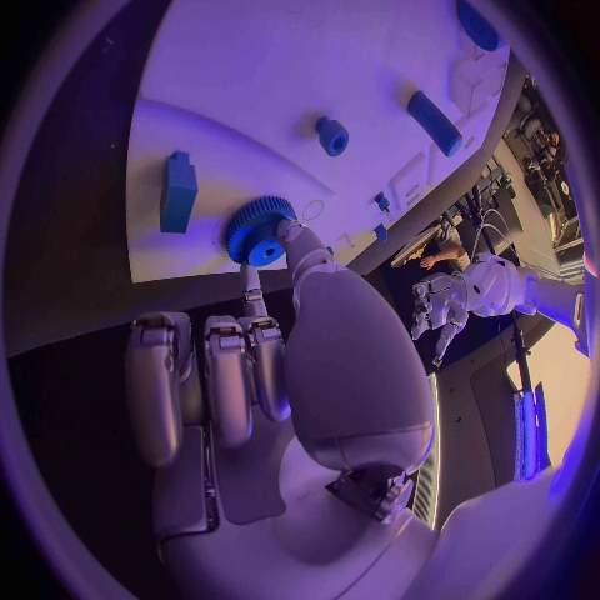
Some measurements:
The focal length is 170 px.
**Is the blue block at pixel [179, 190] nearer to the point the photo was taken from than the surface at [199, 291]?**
Yes

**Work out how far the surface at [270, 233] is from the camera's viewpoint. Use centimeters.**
Around 11.7 centimeters

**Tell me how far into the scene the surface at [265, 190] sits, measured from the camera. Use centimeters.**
Around 10.6 centimeters

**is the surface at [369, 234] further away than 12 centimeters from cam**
Yes

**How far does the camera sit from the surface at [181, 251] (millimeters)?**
Around 110 millimeters

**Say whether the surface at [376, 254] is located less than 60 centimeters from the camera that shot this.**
Yes

